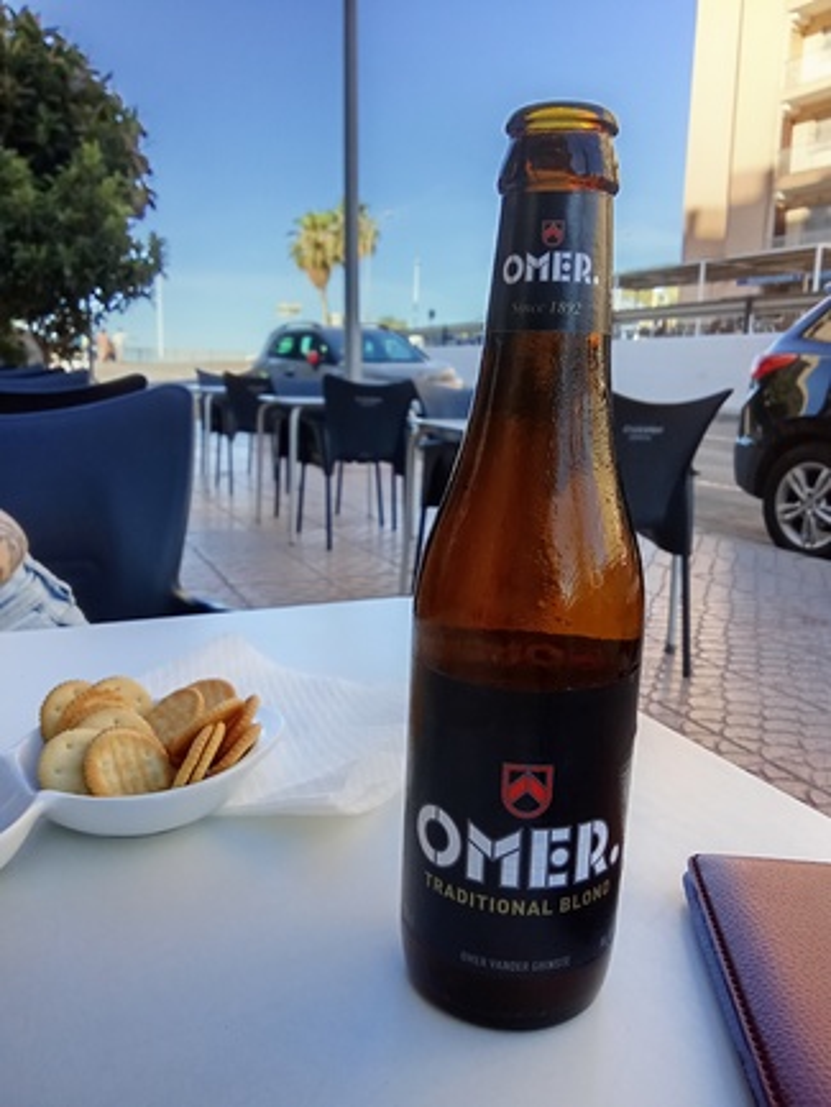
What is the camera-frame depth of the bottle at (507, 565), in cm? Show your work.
Opposite edges: (559, 104), (513, 1032)
True size across the line of sight ≈ 24.8 cm
Apparent size = sqrt((559 - 513)^2 + (1032 - 104)^2) = 929 px
Focal length ≈ 900 px
Distance = focal length * true size / apparent size = 900 * 24.8 / 929 = 24.0 cm
